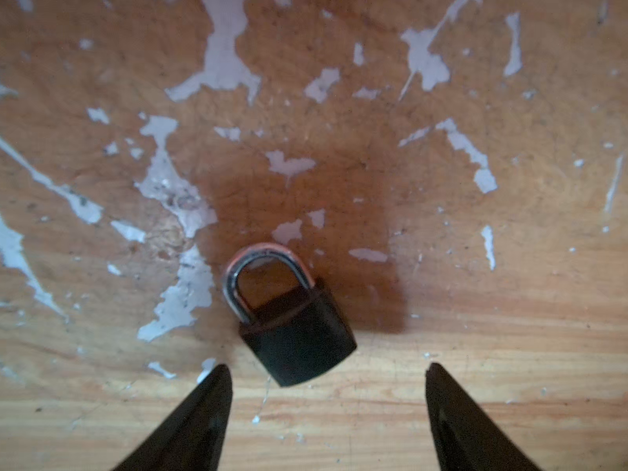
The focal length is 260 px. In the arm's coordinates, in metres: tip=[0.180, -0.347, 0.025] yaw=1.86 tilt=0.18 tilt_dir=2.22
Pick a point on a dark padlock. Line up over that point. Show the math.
Dark padlock: at (298, 334)
Spot straight below the gripper: (324, 379)
Error right in the picture ≈ -0.008 m
Error up in the picture ≈ 0.020 m
Picture right, in the arm's axes = (cos(yaw), sin(yaw)) = (cos(1.86), sin(1.86)) = (-0.285, 0.958)
Picture up, in the arm's axes = (-sin(yaw), cos(yaw)) = (-0.958, -0.285)
Move = error right × picture right + error up × picture up = -0.008 × (-0.285, 0.958) + 0.020 × (-0.958, -0.285) = (-0.017, -0.013) m
Target = tip + move = (0.180, -0.347) + (-0.017, -0.013) = (0.163, -0.360) m
Length of the move = √((-0.017)² + (-0.013)²) = 0.021 m
Lined up to begin with (within 0.02 m)? 0.021 ≥ 0.02, so no
